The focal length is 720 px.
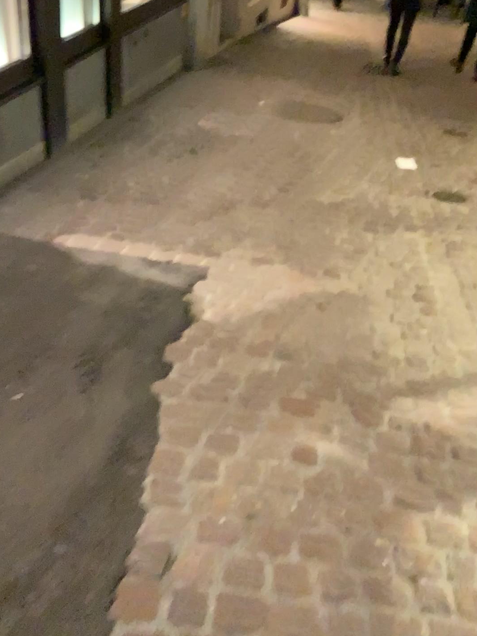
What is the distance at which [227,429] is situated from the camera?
2021mm

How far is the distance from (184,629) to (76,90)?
151 inches

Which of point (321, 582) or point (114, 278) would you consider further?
point (114, 278)

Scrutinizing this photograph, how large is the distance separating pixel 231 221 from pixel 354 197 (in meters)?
0.95

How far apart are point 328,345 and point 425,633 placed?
3.98 ft

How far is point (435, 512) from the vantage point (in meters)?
1.80

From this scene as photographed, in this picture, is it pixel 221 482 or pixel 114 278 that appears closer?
pixel 221 482

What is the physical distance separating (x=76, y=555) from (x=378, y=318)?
1.61m

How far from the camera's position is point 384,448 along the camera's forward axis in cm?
202

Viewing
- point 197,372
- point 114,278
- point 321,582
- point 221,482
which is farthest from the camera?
point 114,278

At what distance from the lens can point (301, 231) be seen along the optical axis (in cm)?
356

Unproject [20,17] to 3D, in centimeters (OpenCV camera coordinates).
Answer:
(-126, -174, 422)

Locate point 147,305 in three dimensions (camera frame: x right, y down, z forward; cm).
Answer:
(-33, -5, 264)

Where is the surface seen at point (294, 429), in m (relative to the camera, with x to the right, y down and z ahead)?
(0.16, 0.32, 2.06)

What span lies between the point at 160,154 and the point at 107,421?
2.78 metres

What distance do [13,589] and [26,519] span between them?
0.20 metres

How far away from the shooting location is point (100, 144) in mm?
4481

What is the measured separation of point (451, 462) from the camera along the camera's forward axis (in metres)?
2.00

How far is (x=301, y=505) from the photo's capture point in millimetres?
1769

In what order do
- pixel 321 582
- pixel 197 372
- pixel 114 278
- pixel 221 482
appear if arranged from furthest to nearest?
pixel 114 278, pixel 197 372, pixel 221 482, pixel 321 582

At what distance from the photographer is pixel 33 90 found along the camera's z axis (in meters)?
3.67

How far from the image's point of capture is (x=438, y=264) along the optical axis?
338cm

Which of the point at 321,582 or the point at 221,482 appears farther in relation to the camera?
the point at 221,482
